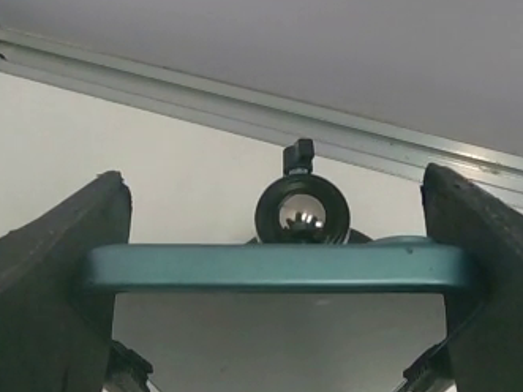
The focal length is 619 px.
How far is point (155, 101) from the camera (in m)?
0.413
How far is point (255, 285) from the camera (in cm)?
9.7
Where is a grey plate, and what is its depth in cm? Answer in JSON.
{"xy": [283, 356], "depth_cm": 13.5}
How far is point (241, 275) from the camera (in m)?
0.098
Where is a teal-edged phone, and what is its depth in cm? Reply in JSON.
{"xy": [275, 267], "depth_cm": 9.8}
